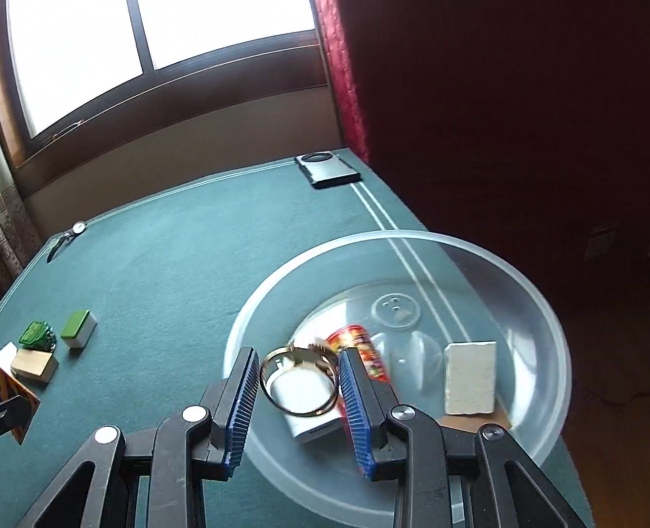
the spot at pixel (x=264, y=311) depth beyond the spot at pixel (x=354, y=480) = 3.1 inches
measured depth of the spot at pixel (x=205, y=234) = 15.0 inches
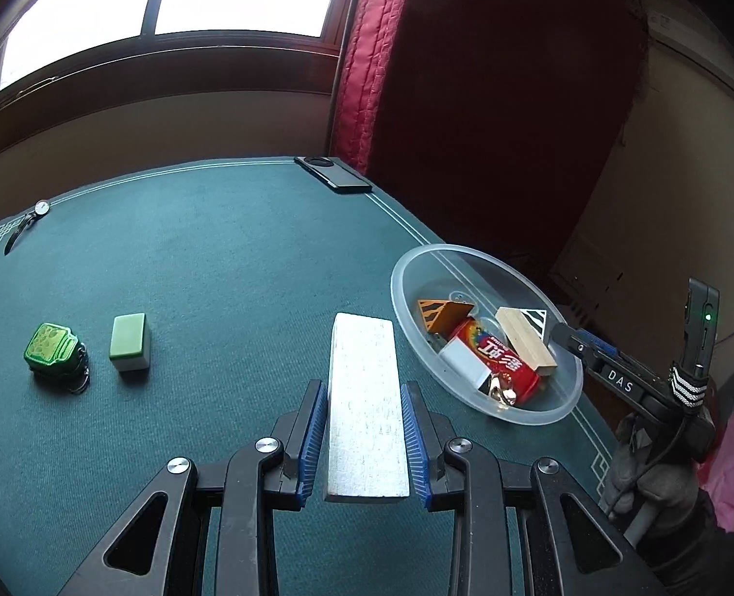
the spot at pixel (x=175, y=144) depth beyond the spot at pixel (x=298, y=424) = 16.3 inches
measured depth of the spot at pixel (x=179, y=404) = 6.4 inches
